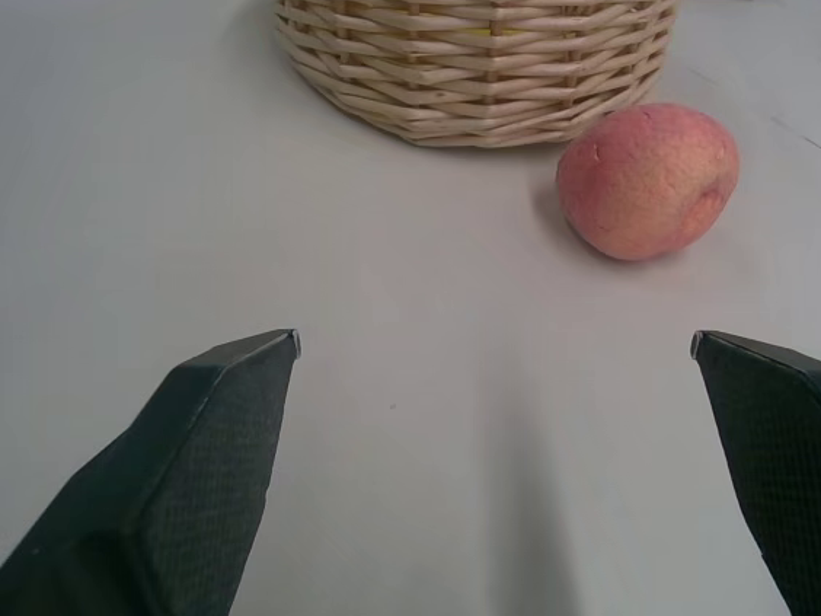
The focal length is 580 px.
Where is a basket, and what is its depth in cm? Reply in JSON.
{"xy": [460, 47], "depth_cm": 21.5}
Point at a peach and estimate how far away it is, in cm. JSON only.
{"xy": [648, 178], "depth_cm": 19.5}
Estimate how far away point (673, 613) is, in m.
0.127
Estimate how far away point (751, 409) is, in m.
0.083
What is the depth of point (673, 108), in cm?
20.0
